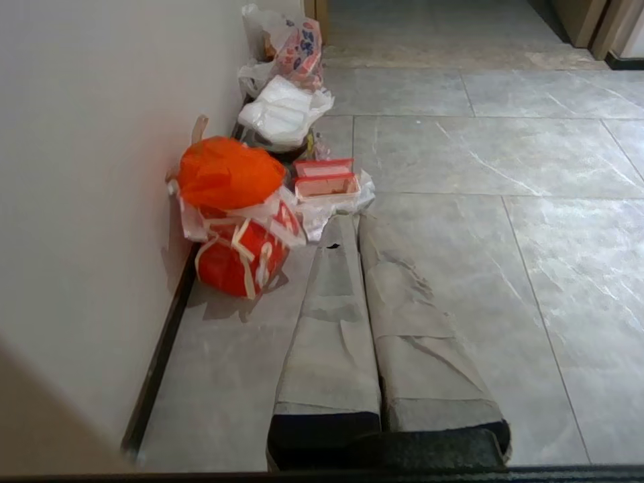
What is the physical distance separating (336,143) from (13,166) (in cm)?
100.4

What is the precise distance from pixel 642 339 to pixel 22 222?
3.496 feet

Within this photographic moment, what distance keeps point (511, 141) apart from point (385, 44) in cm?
81.8

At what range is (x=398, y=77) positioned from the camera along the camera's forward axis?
1674 millimetres

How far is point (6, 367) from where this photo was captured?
0.831ft

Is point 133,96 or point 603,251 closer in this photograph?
point 133,96

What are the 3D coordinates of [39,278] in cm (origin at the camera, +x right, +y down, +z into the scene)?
(-33.4, 4.3, 50.9)

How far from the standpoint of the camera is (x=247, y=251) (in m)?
0.82

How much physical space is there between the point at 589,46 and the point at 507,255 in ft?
4.34

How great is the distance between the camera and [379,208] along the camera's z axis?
1.15m

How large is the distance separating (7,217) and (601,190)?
4.317ft

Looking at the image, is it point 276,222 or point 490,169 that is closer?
point 276,222

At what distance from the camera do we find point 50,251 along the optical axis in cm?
52.6

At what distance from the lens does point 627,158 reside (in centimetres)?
128.5

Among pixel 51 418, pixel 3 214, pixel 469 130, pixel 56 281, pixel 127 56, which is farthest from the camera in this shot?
pixel 469 130

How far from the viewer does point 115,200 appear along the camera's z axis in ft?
2.21

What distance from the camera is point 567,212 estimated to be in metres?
1.13

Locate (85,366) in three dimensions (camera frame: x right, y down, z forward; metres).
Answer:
(-0.333, 0.176, 0.604)

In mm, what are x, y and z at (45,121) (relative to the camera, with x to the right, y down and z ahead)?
(-328, -143, 514)

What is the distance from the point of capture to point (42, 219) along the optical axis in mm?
512

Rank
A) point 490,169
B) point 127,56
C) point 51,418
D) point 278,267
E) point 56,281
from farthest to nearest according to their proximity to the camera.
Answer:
point 490,169, point 278,267, point 127,56, point 56,281, point 51,418

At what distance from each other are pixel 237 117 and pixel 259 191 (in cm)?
67.1

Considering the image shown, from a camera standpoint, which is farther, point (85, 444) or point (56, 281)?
point (56, 281)
